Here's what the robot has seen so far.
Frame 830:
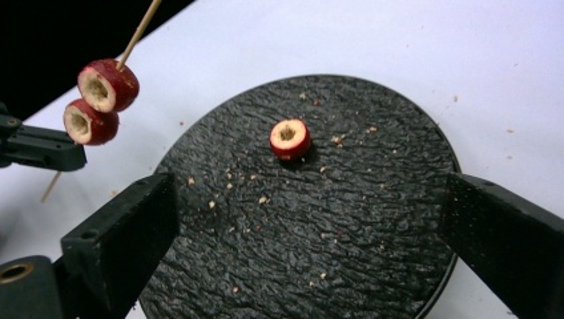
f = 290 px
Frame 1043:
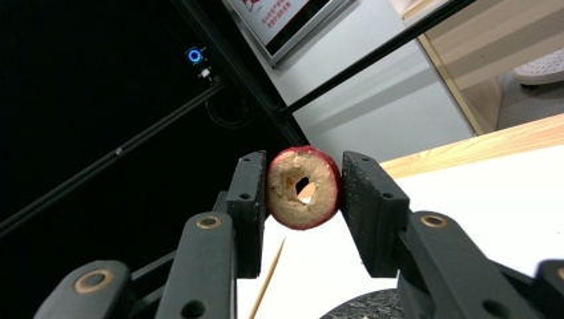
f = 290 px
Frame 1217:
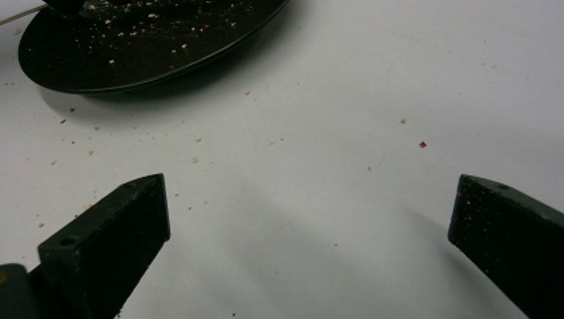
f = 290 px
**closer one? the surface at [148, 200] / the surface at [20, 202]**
The surface at [148, 200].

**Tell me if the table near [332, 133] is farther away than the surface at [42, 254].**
Yes.

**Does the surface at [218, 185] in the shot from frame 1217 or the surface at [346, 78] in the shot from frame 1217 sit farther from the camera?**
The surface at [346, 78] in the shot from frame 1217.

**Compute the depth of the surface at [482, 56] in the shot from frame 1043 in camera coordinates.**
127.5 centimeters.

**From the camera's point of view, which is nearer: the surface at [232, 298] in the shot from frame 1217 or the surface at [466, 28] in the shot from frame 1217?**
The surface at [232, 298] in the shot from frame 1217.

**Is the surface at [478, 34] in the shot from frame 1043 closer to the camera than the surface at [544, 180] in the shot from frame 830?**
No.

